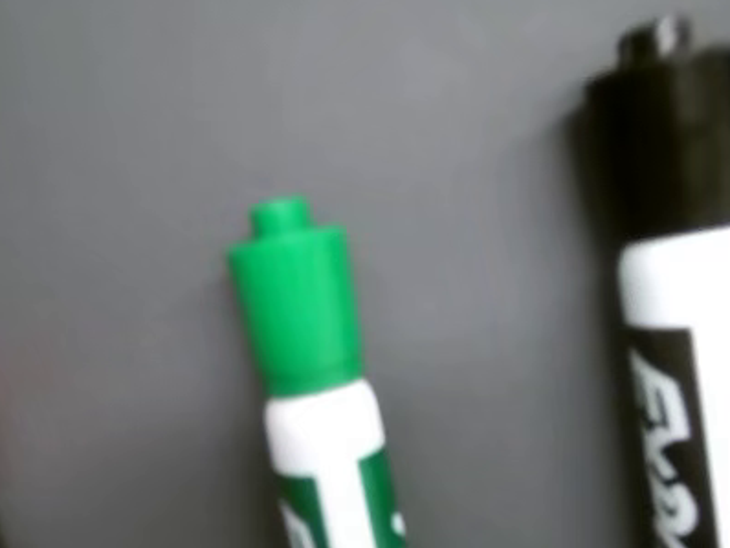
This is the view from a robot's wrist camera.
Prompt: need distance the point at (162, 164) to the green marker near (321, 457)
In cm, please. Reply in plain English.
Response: I get 5.8 cm.

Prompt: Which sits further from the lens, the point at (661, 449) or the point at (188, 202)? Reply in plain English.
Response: the point at (188, 202)

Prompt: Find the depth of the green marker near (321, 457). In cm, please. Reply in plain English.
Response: Looks like 8.6 cm.

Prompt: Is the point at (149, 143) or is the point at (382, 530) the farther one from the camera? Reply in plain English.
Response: The point at (149, 143).

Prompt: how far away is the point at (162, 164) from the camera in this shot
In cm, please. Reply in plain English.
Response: 11.0 cm from the camera.

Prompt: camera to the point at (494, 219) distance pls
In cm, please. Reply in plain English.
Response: 10.5 cm.

